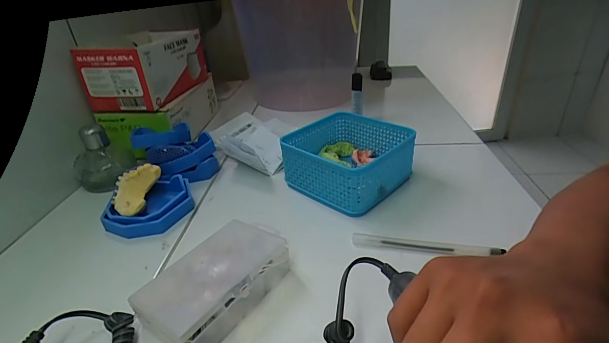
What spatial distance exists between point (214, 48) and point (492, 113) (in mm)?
1914

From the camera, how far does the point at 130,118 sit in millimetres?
495

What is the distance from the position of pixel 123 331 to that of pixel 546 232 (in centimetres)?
31.6

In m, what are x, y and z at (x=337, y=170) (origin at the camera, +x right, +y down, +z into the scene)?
(0.036, -0.001, 0.362)

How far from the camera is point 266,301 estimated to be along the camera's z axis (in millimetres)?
293

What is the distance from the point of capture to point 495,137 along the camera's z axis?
208.8 centimetres

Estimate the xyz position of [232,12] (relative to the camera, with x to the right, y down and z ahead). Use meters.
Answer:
(-0.147, -0.325, 0.702)

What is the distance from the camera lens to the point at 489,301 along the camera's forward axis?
13.9cm

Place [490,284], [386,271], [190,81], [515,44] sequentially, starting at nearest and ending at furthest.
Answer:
[490,284] < [386,271] < [190,81] < [515,44]

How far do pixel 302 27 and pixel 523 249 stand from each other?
0.556 meters

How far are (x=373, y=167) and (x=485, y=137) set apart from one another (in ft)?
6.695

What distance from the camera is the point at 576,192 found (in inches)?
11.35

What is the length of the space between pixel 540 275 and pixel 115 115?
1.729ft

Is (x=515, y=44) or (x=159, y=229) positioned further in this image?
(x=515, y=44)

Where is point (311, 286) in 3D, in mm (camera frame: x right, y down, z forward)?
(6, 105, 309)

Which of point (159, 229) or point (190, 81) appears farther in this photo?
point (190, 81)

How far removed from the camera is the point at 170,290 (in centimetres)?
28.1

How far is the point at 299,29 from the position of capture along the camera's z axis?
2.153 ft

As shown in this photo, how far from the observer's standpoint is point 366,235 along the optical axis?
1.131 ft

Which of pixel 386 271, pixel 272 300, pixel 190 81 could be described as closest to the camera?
pixel 386 271

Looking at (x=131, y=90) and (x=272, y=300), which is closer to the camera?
(x=272, y=300)

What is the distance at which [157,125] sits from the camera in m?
0.502

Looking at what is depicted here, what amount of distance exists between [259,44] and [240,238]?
21.44 inches
